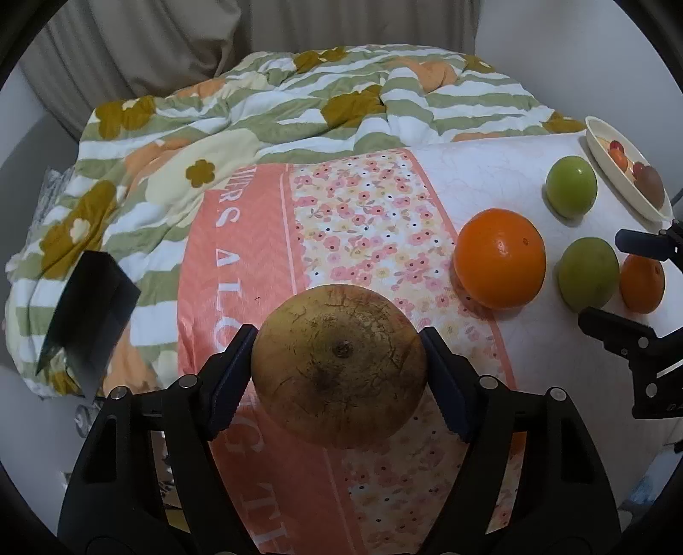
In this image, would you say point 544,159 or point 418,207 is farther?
point 544,159

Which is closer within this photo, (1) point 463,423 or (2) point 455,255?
(1) point 463,423

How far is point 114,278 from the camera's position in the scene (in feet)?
1.343

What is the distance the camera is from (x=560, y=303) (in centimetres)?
13.7

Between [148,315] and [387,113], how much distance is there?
1.956ft

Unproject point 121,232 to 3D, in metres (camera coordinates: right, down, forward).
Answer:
(-0.504, -0.065, 0.448)

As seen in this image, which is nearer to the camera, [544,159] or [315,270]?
[315,270]

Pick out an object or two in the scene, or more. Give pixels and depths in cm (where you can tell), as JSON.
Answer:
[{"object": "brown fruit", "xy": [340, 369], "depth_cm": 8.0}, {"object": "bowl", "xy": [615, 179]}]

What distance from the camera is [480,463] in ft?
0.133

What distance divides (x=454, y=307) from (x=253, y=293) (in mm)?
124

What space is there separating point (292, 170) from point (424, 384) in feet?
0.634

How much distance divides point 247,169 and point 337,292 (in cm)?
22.7

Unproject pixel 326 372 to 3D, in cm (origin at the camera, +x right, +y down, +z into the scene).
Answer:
(-0.4, 3.6, 7.9)

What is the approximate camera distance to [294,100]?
580 millimetres

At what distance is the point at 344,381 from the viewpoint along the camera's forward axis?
78 millimetres

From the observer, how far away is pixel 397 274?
16.0cm

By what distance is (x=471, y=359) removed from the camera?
13.0 centimetres

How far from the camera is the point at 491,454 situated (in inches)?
1.66
